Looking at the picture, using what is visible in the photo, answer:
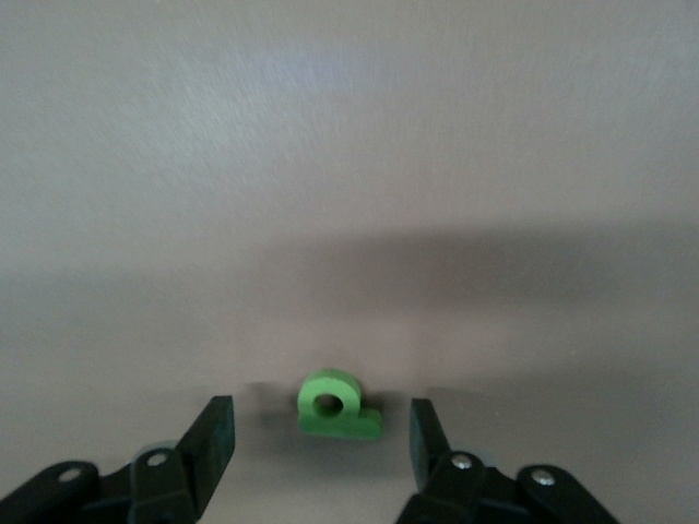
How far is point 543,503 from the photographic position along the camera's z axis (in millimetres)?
94

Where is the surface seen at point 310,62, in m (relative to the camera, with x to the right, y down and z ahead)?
(-0.014, -0.069, 0.145)

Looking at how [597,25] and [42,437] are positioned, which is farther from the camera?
[42,437]

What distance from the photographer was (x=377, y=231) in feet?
0.503

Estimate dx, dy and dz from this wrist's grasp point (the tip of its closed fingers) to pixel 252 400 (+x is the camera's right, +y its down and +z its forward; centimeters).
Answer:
(-2.9, -0.5, 0.4)

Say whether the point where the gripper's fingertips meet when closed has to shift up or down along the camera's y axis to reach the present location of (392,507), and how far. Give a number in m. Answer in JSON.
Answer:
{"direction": "down", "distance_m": 0.040}

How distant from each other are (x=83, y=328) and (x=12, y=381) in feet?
0.137

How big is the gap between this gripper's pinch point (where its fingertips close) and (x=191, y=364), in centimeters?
5.7

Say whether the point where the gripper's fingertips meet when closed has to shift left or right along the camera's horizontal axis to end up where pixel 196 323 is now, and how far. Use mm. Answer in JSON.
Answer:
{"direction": "left", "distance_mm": 50}

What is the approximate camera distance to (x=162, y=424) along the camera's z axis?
0.173 meters

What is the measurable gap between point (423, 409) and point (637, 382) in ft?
0.276

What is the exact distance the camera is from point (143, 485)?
0.099 metres

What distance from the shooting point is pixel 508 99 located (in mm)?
143

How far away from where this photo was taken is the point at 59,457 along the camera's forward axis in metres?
0.180

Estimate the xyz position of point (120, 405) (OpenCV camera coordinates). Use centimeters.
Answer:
(-9.6, 5.9, 17.3)

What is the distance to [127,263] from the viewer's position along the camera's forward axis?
16.2cm

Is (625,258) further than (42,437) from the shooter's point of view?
No

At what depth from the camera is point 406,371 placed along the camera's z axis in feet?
0.530

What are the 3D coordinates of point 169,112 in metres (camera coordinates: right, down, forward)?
(-0.066, -0.054, 0.151)

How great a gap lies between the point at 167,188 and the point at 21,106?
2.44 inches

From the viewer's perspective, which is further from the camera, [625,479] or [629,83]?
[625,479]

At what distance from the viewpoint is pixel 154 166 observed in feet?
0.509

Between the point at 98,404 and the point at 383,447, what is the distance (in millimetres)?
119

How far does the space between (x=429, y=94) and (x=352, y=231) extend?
0.178ft

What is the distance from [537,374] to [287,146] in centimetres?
12.5
